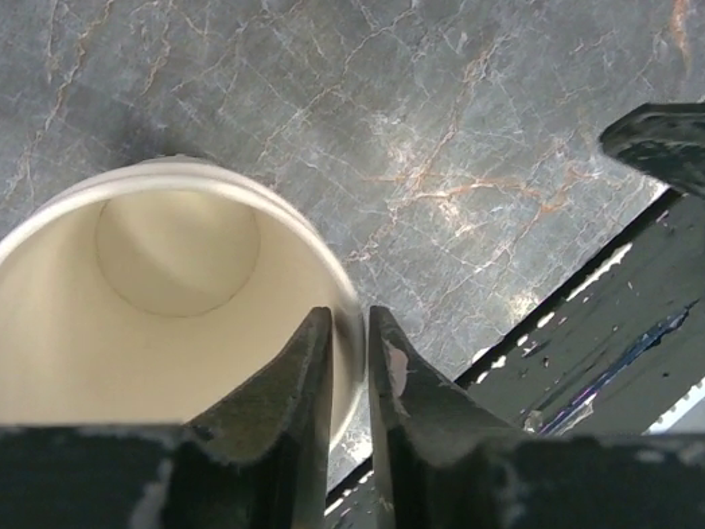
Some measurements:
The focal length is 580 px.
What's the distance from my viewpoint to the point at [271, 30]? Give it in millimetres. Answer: approximately 231 mm
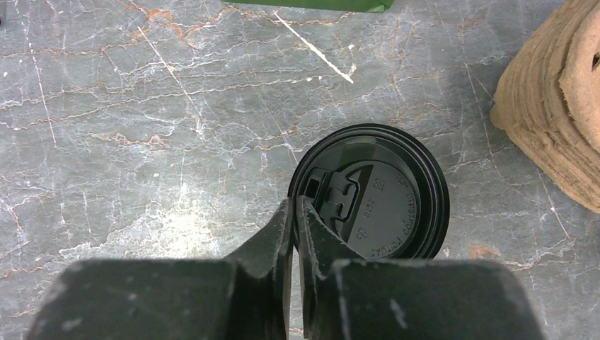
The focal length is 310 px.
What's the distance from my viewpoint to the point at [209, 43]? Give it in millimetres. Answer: approximately 198 mm
